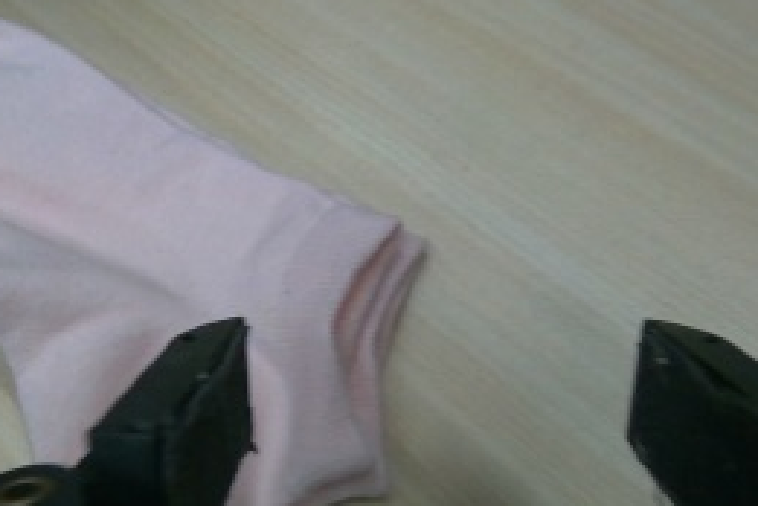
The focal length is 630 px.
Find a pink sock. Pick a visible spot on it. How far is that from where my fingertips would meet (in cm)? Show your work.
Where the fingertips would meet: at (435, 359), depth ≈ 11.2 cm
Pink sock: at (111, 231), depth ≈ 16.7 cm
Forward = object depth − fingertip depth = 16.7 − 11.2 = 5.5 cm
Right of the fingertips ≈ -8.1 cm
Down from the fingertips ≈ -3.1 cm
Distance = √(forward² + right² + down²) = √(5.5² + (-8.1)² + (-3.1)²) = 10.3 cm
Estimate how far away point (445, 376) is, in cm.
15.2
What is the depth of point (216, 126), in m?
0.18
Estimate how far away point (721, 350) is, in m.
0.09
